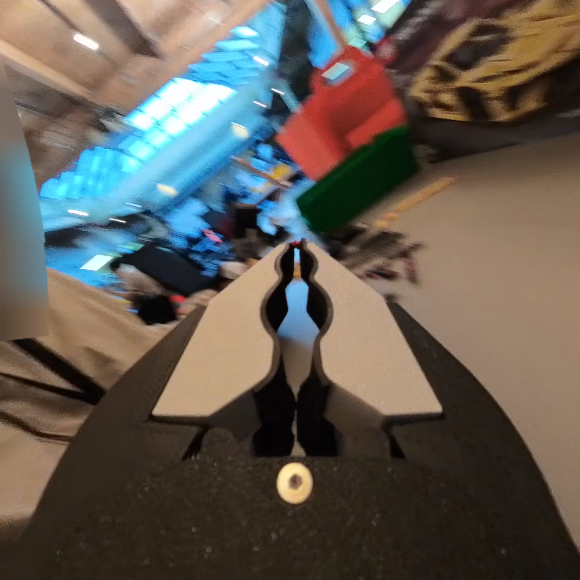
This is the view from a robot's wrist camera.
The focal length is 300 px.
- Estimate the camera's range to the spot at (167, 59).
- roughly 432 centimetres
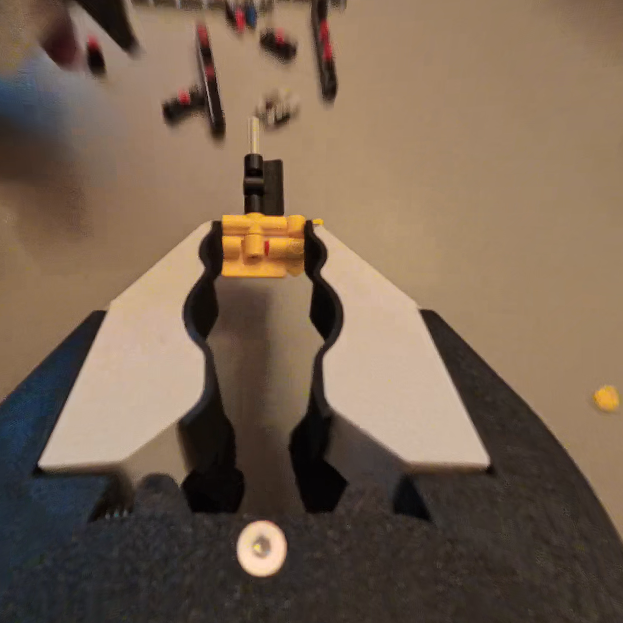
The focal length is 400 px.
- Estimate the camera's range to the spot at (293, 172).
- roughly 20 centimetres
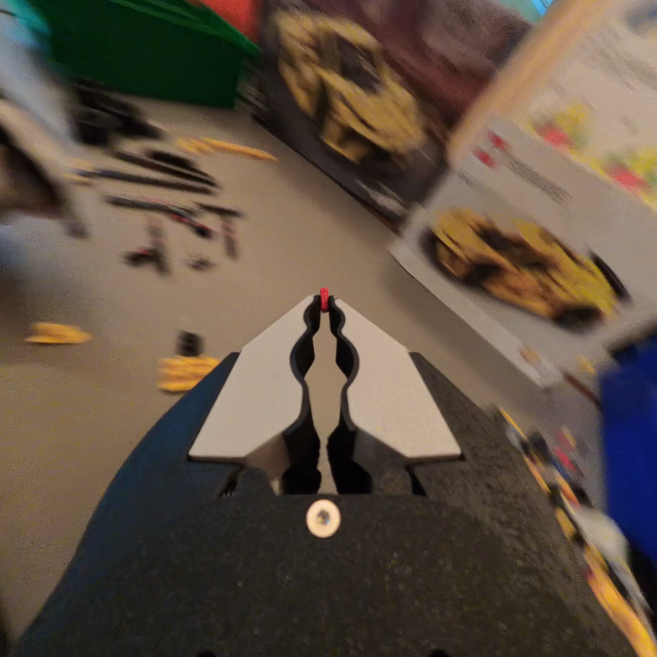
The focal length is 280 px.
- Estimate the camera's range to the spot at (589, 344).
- roughly 31 centimetres
